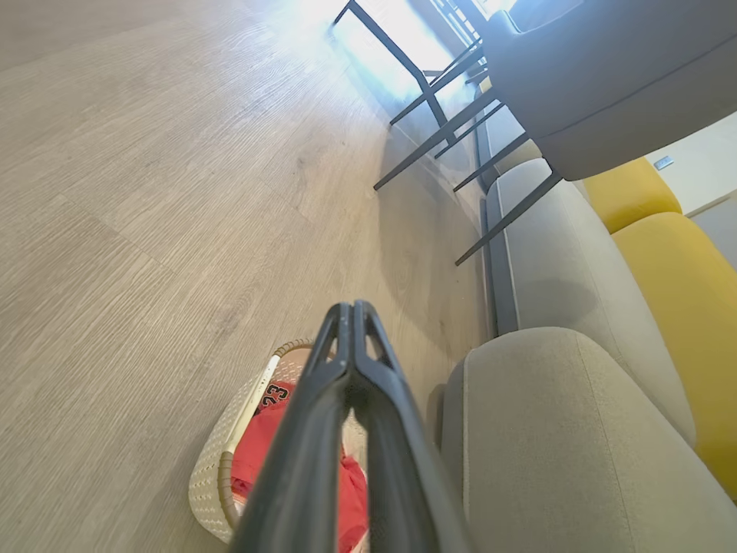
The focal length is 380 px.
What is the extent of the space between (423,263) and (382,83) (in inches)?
37.64

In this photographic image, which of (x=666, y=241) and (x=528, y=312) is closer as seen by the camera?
(x=528, y=312)

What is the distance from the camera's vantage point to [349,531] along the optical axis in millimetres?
472

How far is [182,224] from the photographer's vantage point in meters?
0.606

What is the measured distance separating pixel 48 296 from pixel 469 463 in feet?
2.127

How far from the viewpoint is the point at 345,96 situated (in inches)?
50.10

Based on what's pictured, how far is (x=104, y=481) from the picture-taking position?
0.390 meters

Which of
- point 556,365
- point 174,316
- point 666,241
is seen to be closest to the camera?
point 174,316

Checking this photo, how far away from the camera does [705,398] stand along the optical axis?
1248 mm

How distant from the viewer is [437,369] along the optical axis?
903mm

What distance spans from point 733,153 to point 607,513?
8.358 ft

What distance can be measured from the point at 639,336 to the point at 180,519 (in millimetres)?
1121

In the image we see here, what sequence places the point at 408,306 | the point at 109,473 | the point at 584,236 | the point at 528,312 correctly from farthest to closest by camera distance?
the point at 584,236, the point at 528,312, the point at 408,306, the point at 109,473

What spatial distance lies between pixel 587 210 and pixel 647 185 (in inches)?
30.76

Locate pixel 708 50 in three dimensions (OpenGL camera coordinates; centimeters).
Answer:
(65.9, 43.7, -68.3)

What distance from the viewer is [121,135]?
0.602 metres

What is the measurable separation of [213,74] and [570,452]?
3.344 ft

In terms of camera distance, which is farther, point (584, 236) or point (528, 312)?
point (584, 236)

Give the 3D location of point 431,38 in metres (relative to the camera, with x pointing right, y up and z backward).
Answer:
(0.471, 1.779, -2.703)

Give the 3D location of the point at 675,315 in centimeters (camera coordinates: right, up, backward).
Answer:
(122.4, -15.5, -148.4)

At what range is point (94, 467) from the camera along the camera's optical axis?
0.388 meters

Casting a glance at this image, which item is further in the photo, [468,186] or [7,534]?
[468,186]

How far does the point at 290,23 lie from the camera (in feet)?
4.096
